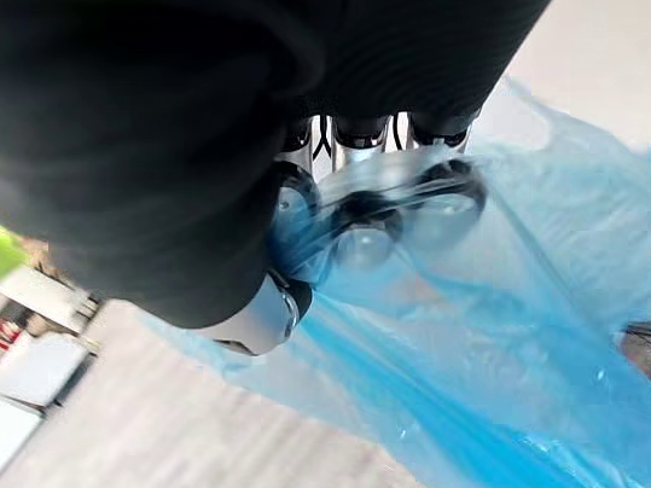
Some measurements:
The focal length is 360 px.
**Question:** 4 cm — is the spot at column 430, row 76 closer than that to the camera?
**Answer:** nope

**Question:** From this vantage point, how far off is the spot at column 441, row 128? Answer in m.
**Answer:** It's roughly 0.093 m from the lens.

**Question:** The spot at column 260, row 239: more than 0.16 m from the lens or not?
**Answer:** nope

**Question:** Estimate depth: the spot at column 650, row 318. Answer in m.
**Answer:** Approximately 0.252 m.

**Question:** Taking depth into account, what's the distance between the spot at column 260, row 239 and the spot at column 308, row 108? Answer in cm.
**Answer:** I'd say 3.0 cm.

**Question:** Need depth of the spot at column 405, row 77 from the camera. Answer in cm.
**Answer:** Roughly 7.0 cm from the viewpoint.

